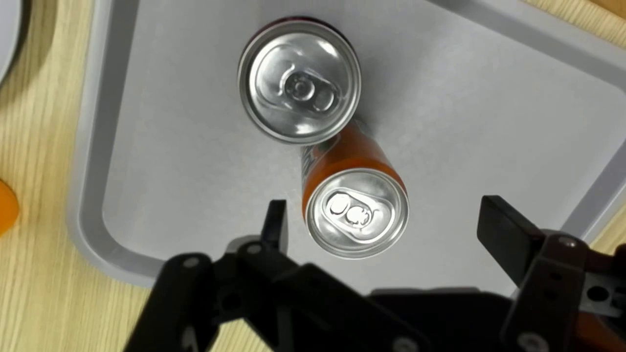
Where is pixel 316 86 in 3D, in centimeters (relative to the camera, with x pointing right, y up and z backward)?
(0.0, 3.7, -15.6)

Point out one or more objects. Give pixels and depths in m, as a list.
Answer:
- orange can [357,213]: 0.183 m

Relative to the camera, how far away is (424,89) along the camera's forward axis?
26.2 cm

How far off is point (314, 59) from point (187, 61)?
13.3 cm

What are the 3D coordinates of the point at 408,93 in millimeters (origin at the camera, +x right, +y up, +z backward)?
(68, 58, -263)

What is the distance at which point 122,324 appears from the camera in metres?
0.341

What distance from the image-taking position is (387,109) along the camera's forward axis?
0.267 metres

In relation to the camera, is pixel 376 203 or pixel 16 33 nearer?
pixel 376 203

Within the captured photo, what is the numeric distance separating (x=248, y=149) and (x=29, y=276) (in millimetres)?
232

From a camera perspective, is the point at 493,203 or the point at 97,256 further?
the point at 97,256

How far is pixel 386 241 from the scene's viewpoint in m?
0.190

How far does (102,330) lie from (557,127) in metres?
0.440

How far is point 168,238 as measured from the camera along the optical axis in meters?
0.303

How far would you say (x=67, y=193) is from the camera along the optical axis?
267mm

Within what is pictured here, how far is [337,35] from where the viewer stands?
14.9 cm

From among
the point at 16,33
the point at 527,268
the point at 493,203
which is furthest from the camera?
the point at 16,33

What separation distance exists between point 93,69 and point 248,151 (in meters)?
0.114

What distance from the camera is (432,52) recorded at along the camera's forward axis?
0.252 m
